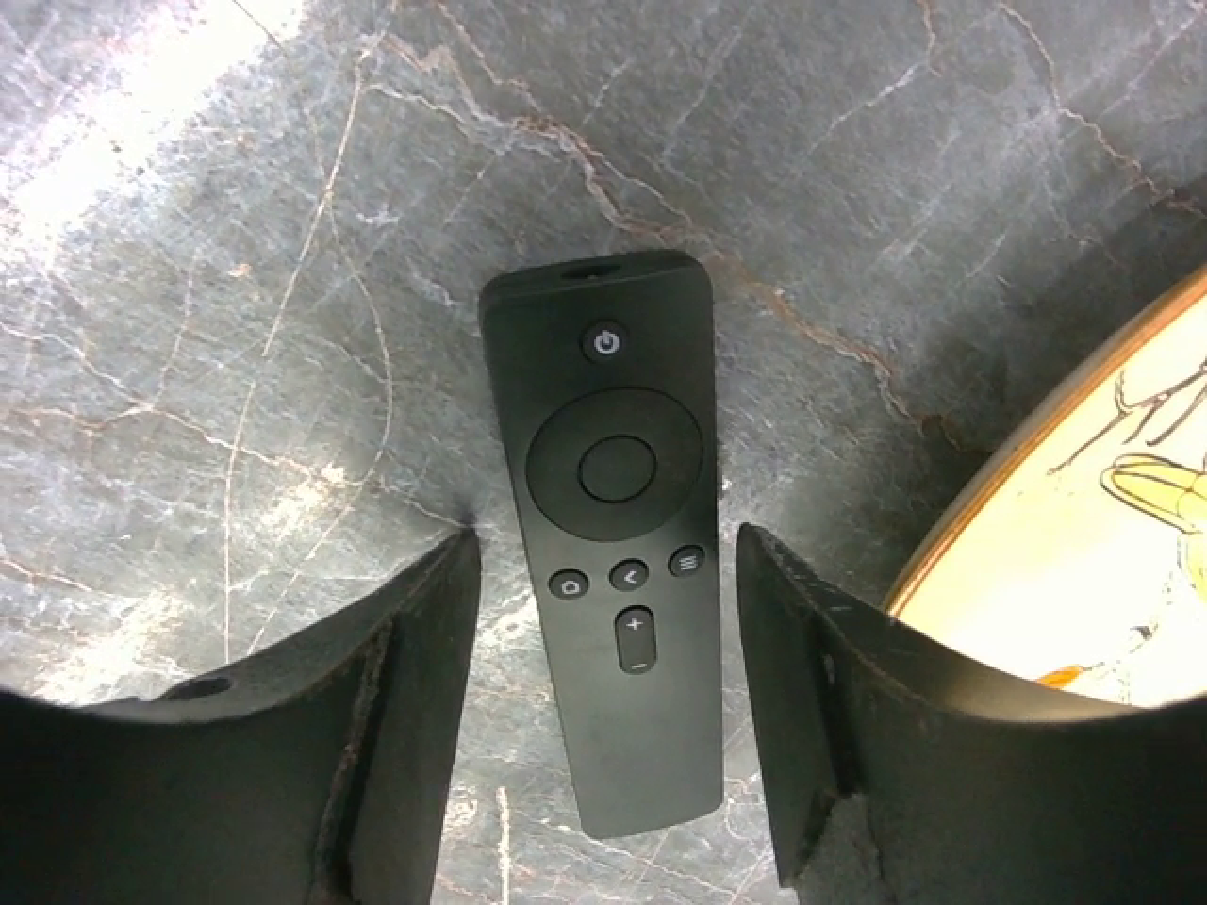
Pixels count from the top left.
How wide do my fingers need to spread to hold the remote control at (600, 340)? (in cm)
around 3.6 centimeters

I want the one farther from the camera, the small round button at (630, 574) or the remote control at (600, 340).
the small round button

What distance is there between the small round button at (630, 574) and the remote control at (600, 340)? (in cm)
around 4.9 centimeters

